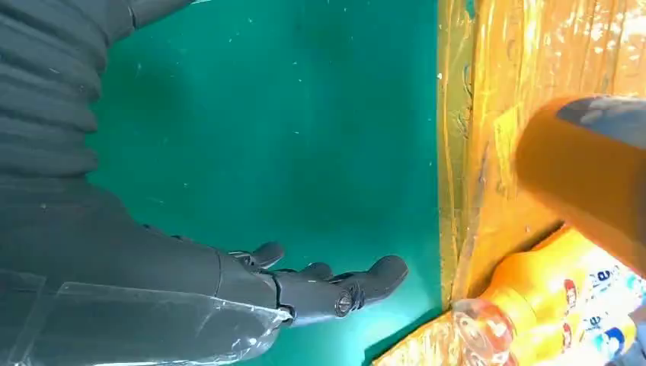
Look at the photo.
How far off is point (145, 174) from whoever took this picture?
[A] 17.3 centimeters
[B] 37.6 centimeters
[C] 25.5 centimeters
[A] 17.3 centimeters
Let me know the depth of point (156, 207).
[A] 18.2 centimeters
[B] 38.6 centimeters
[A] 18.2 centimeters
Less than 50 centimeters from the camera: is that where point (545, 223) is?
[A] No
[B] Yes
[B] Yes
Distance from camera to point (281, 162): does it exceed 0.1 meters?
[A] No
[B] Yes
[B] Yes
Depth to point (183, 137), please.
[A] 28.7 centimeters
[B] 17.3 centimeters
[B] 17.3 centimeters
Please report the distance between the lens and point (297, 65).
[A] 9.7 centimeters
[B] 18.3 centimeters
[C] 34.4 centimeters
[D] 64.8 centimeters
[B] 18.3 centimeters
